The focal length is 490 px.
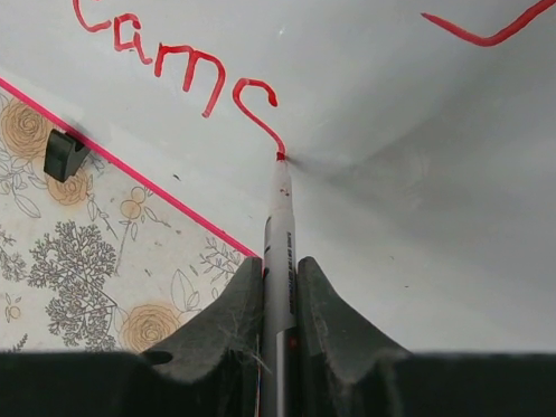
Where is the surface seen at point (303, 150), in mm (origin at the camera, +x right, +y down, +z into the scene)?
(9, -21, 179)

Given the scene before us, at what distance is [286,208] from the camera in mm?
161

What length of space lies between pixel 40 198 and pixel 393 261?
217mm

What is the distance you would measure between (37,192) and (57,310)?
0.073 metres

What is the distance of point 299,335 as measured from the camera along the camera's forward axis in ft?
0.348

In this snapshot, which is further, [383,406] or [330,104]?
[330,104]

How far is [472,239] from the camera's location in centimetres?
16.8

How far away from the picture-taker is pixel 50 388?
0.107ft

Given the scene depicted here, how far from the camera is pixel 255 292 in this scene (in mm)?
114

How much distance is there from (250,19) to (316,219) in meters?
0.086

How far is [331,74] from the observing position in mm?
149

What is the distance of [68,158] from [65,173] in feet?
0.037

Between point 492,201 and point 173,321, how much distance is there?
204mm

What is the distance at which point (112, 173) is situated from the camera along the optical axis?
0.288 metres

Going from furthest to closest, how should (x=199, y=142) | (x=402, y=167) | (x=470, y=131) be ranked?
(x=199, y=142) → (x=402, y=167) → (x=470, y=131)

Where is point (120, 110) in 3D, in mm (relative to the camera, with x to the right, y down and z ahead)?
(-74, -46, 226)

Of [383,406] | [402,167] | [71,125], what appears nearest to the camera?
[383,406]

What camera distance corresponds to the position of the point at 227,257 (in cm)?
28.5

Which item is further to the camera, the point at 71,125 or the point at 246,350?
the point at 71,125

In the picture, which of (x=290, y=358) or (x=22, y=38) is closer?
(x=290, y=358)

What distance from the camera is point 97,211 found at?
0.291 meters

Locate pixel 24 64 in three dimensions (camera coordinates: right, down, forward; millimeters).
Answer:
(-127, -72, 240)

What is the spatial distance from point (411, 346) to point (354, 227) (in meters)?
0.082
